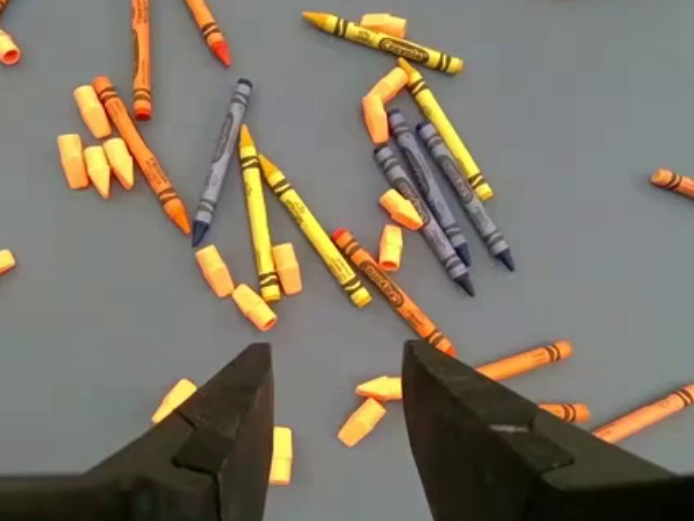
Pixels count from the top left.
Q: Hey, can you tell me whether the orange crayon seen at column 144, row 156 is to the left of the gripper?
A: Yes.
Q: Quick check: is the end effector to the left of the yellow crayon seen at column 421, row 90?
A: Yes.
